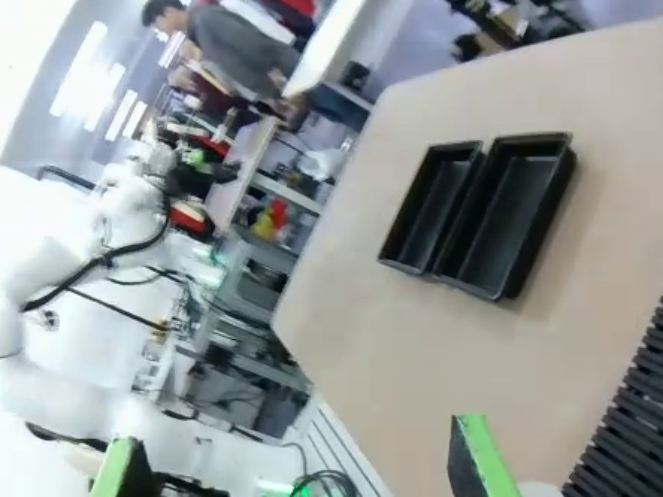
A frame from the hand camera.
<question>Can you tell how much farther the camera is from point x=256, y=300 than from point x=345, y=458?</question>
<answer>It's 1.94 metres deeper.</answer>
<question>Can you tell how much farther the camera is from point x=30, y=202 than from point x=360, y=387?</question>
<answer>It's 2.98 metres deeper.</answer>
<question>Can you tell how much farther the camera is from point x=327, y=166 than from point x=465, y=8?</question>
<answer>It's 0.78 metres deeper.</answer>
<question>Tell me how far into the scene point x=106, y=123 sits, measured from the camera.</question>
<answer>It's roughly 6.21 metres from the lens.</answer>
